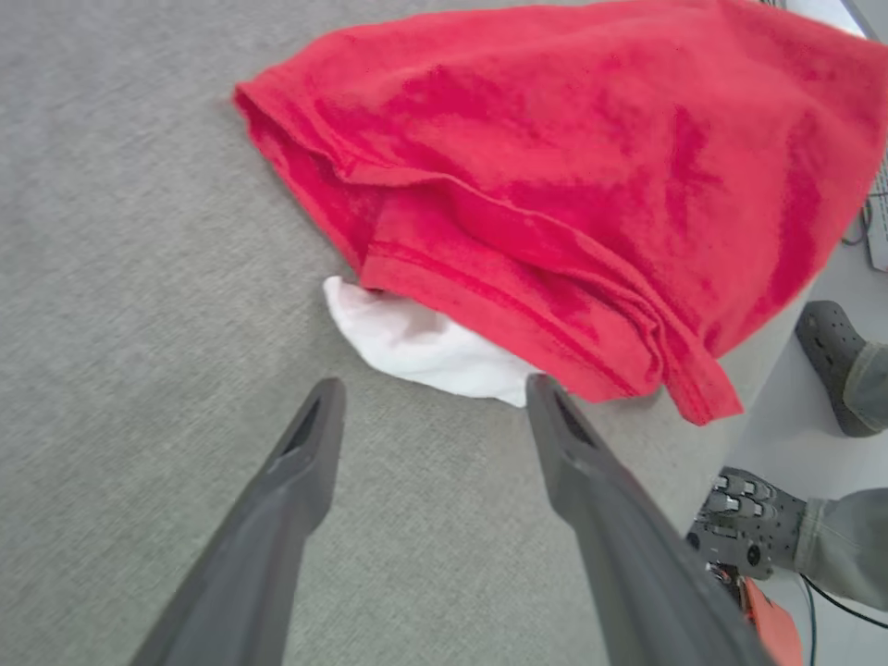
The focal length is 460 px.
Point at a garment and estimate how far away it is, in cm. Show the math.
Location: (579, 172)
Endpoints: (275, 66), (828, 253)
Span in pixels = sqrt((828 - 275)^2 + (253 - 66)^2) = 584 px
True span ≈ 23.2 cm
Distance = focal length * true span / span in pixels = 460 * 23.2 / 584 = 18.3 cm
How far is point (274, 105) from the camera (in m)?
0.171
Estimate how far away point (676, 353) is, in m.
0.173
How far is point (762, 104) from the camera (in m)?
0.185
